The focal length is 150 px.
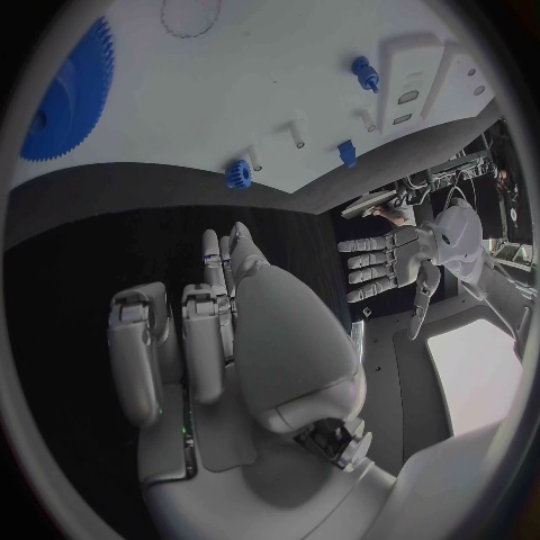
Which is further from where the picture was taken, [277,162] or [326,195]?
[326,195]

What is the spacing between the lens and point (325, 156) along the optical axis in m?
0.18

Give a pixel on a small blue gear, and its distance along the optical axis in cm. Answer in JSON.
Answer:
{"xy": [236, 173], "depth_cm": 12.8}

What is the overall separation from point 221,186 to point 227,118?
0.09 metres

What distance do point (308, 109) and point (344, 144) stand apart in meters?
0.09

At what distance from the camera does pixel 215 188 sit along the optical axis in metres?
0.16

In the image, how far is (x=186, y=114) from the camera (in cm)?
6.6

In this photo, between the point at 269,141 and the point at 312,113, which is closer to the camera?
the point at 312,113

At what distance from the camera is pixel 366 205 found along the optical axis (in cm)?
162.5

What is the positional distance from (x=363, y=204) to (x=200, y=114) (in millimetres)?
2061

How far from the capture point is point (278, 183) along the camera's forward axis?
0.22 metres

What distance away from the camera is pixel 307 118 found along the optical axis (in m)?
0.10

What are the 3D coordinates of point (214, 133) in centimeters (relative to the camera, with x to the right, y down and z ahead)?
(-3.8, -8.0, 9.0)

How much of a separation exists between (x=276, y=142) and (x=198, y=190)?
0.09 m

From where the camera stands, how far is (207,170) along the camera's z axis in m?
0.13

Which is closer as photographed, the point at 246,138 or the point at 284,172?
the point at 246,138

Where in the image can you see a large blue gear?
(68,96)

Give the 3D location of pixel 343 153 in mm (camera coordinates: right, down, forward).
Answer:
(96, -115, 153)

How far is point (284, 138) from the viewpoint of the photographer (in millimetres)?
124
